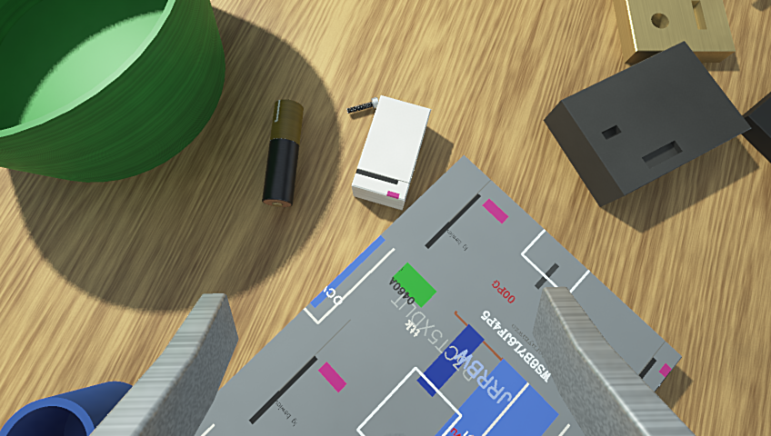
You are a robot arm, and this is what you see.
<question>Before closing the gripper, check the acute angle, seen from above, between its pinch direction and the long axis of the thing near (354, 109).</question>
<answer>Around 17°.</answer>
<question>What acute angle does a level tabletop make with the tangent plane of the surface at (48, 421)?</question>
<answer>Around 90°.</answer>
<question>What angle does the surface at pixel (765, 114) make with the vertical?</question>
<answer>Around 90°.</answer>
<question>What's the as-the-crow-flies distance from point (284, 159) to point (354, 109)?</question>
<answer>Around 59 mm.</answer>
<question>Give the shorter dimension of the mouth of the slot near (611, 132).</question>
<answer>Around 5 mm.</answer>
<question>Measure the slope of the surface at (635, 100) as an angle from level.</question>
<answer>Around 0°.</answer>
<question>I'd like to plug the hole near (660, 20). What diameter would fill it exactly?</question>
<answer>Around 12 mm.</answer>
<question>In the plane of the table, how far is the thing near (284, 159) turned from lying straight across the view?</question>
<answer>Around 87°.</answer>
